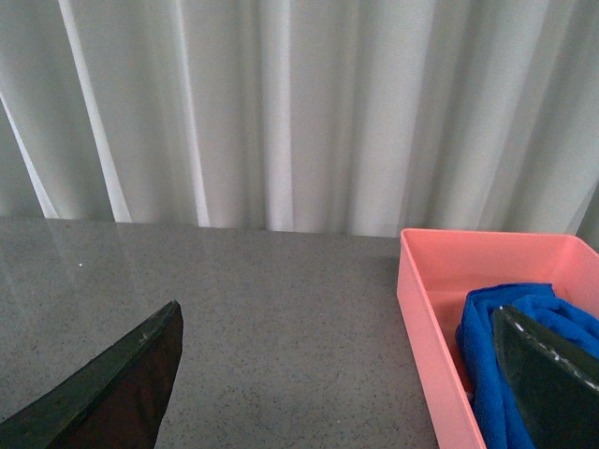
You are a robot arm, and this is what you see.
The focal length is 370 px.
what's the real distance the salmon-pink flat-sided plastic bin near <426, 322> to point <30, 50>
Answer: Around 0.709 metres, point to point.
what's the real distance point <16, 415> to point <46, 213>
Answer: Around 0.815 metres, point to point.
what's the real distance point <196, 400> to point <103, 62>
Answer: Around 0.512 metres, point to point.
